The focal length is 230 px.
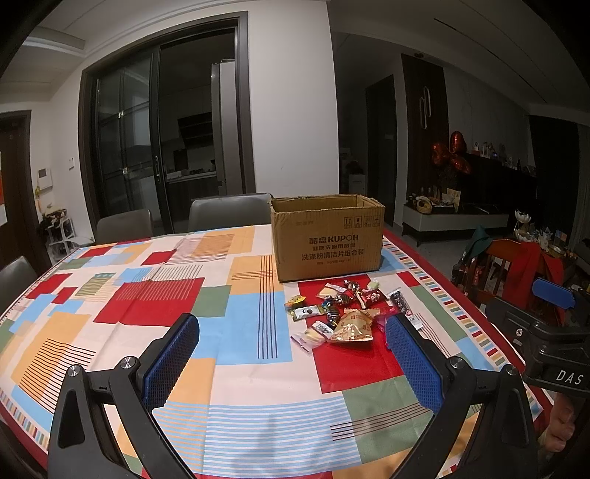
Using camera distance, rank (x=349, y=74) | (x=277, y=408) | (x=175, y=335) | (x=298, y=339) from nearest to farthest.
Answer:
(x=175, y=335)
(x=277, y=408)
(x=298, y=339)
(x=349, y=74)

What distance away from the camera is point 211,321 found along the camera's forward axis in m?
0.37

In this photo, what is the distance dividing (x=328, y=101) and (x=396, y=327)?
1.62 metres

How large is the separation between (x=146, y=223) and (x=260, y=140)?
932mm

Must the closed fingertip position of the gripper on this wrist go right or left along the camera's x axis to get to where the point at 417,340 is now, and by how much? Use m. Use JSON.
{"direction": "right", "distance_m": 0.053}

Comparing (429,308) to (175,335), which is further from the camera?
(429,308)

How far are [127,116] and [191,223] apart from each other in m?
1.37

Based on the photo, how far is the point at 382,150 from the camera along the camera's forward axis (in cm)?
289.8

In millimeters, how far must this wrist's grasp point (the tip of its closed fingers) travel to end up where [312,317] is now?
260

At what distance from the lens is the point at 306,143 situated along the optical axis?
1.42m

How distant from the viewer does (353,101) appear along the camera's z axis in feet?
10.45

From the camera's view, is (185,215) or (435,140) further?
(185,215)

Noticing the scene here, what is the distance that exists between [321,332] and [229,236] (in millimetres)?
530

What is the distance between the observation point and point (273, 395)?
0.24 m

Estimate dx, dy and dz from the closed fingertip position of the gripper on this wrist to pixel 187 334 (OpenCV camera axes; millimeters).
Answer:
(-49, 4, -38)

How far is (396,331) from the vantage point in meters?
0.10

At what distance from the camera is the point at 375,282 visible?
0.44m

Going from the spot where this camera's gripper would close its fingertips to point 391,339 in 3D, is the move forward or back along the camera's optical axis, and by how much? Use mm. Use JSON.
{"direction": "back", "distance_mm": 28}

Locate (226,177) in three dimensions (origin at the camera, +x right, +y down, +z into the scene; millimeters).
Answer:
(-519, -579, 1679)

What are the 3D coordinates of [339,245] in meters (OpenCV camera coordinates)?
(0.095, -0.011, 0.454)

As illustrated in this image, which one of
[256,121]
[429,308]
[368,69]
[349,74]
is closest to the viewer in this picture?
[429,308]

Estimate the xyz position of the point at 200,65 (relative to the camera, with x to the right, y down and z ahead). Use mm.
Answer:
(-1303, -2619, 2201)

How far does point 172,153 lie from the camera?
3330mm

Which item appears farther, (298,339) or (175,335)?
(298,339)

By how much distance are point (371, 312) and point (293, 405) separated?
18.3cm

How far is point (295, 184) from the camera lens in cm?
154.0

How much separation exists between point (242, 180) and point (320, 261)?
1282mm
